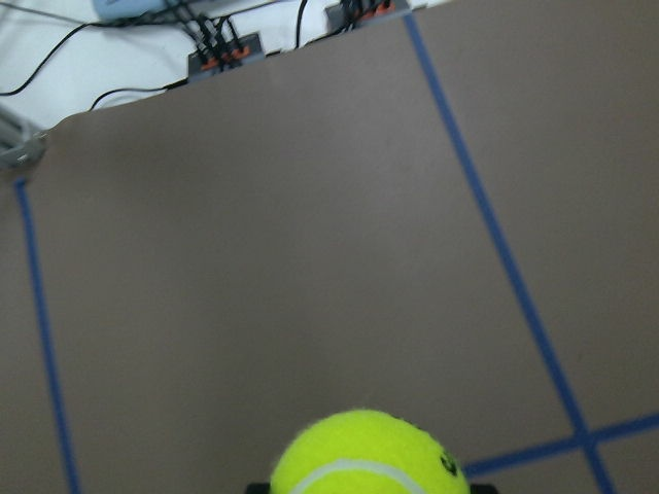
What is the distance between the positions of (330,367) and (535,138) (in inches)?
9.95

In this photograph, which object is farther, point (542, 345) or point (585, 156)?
point (585, 156)

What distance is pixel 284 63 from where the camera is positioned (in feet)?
1.444

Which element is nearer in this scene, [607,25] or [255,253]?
[255,253]

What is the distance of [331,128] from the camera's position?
41.4 centimetres

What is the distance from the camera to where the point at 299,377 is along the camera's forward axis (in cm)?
35.4

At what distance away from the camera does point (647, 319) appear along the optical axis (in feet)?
1.135

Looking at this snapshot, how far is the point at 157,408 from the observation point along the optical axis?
0.355 metres

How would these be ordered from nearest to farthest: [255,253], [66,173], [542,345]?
[542,345] → [255,253] → [66,173]

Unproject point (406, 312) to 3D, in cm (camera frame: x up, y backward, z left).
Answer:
(-5.1, -36.2, -5.8)

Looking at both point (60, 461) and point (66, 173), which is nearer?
point (60, 461)

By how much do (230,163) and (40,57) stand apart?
0.327 meters

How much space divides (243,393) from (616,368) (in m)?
0.270

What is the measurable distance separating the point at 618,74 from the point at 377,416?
1.337 feet

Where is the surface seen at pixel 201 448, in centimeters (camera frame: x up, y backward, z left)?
(-14.7, -34.4, 9.3)

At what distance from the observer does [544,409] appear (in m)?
0.334

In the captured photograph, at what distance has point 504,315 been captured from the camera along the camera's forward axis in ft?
1.165

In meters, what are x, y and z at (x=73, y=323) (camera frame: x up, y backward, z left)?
(-0.063, -0.379, 0.204)

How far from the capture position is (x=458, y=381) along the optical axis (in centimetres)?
34.4

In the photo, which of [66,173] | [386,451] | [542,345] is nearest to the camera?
[386,451]

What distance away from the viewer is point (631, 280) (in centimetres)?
35.5

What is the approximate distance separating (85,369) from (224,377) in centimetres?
11.0

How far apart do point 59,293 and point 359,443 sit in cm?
34.3
